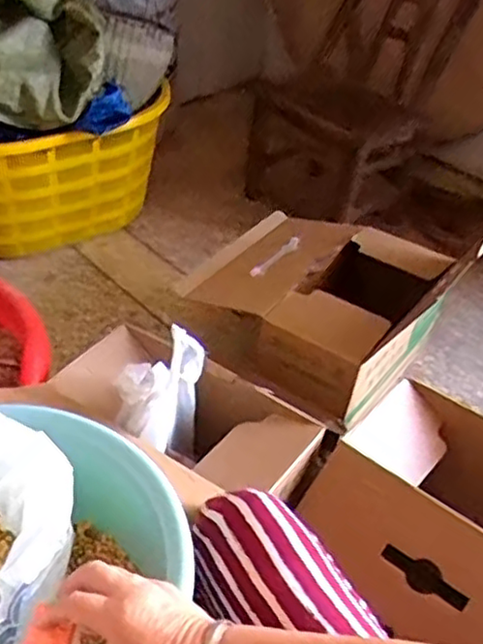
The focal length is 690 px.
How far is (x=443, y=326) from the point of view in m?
1.645

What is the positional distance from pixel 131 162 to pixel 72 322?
0.431 metres

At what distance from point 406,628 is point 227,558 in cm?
44.8

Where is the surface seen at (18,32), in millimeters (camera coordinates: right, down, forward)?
(-470, -605, 1464)

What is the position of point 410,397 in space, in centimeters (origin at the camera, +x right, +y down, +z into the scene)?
(25.7, 11.8, 108.8)

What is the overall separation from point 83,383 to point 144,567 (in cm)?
49.4

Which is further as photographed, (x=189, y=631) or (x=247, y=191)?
(x=247, y=191)

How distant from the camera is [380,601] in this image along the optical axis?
912mm

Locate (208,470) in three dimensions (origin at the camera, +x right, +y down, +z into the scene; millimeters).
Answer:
(-55, 245, 1123)

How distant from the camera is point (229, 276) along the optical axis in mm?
1358

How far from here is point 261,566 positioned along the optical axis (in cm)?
55.7

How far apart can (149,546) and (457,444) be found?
0.612 meters

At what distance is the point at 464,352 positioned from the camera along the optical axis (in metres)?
1.571

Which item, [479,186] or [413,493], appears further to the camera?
[479,186]

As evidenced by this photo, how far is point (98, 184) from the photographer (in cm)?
167.1

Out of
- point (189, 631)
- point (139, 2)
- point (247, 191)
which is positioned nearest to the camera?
point (189, 631)

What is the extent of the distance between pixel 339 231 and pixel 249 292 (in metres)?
0.258

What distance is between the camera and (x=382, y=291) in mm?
1431

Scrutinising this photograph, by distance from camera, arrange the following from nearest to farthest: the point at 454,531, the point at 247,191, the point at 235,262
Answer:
the point at 454,531
the point at 235,262
the point at 247,191

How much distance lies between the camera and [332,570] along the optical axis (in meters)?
0.572

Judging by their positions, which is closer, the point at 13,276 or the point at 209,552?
the point at 209,552

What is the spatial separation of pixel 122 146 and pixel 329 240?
21.62 inches

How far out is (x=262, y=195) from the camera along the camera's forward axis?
233.6cm
